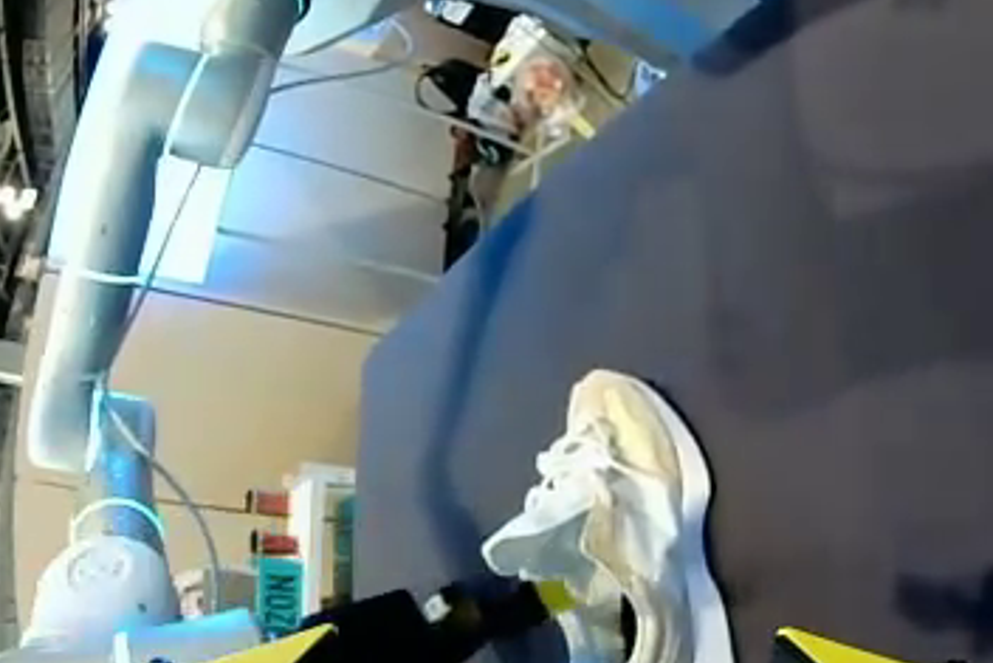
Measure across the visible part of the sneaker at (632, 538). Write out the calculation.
True size ≈ 14.8 cm
Endpoints: (515, 575), (706, 515)
Size in pixels = √((706 − 515)² + (575 − 515)²) = 200 px
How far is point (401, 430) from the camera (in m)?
1.025
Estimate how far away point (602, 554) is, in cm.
39.2
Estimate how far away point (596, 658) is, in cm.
41.3
